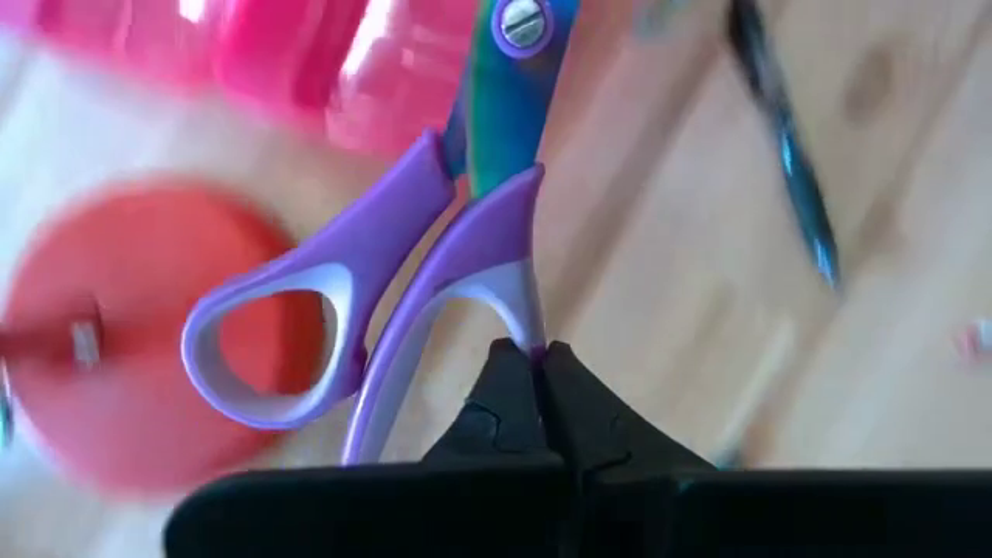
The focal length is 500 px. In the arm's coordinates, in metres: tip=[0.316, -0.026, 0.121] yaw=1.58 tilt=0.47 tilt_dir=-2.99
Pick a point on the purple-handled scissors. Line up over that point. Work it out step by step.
Purple-handled scissors: at (465, 233)
Where the gripper would land: (542, 354)
Error right in the image ≈ -0.015 m
Error up in the image ≈ 0.028 m
Image right, in the arm's axes = (cos(yaw), sin(yaw)) = (cos(1.58), sin(1.58)) = (-0.009, 1.000)
Image up, in the arm's axes = (-sin(yaw), cos(yaw)) = (-1.000, -0.009)
Move = error right · image right + error up · image up = -0.015 · (-0.009, 1.000) + 0.028 · (-1.000, -0.009) = (-0.028, -0.015) m
Target = tip + move = (0.316, -0.026) + (-0.028, -0.015) = (0.288, -0.041) m
Distance to move = √((-0.028)² + (-0.015)²) = 0.032 m
Lined up before the move (within 0.02 m)? 0.032 ≥ 0.02, so no
